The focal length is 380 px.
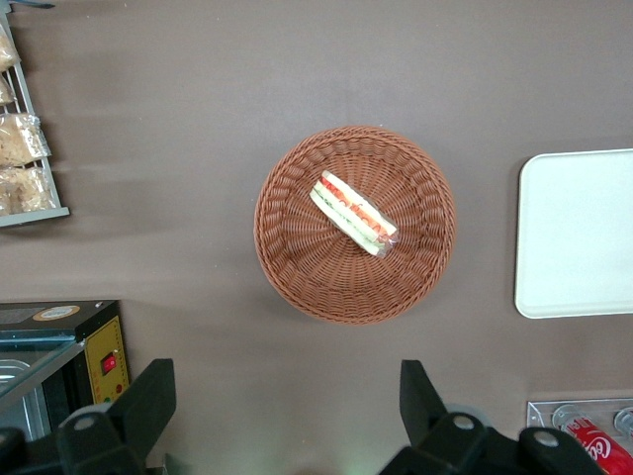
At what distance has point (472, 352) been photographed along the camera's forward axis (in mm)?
654

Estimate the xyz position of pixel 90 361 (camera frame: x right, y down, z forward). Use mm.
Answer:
(-332, 172, 552)

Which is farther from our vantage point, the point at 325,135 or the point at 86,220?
the point at 86,220

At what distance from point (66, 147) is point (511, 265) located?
732mm

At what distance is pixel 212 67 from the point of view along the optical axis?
0.568 metres

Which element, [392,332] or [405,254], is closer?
[405,254]

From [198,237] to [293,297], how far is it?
184 mm

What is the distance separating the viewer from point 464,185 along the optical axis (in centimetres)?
59.7

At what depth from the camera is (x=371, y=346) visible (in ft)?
2.148

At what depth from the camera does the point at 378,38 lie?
55.6 cm

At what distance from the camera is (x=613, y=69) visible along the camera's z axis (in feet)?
1.839

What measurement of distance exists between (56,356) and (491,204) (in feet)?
2.137

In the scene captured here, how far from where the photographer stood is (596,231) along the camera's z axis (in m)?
0.606

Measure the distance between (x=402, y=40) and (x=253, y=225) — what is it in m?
0.355

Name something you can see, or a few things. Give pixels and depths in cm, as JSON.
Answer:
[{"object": "round reddish-brown wicker basket", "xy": [296, 260], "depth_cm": 61.2}, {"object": "cream-white tray", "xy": [579, 233], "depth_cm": 60.7}, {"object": "sandwich", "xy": [353, 214], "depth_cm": 51.2}]

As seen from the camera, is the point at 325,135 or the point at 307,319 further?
the point at 307,319

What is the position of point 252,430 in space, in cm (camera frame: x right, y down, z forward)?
(-12.0, 34.1, 69.1)

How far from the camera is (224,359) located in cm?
66.4
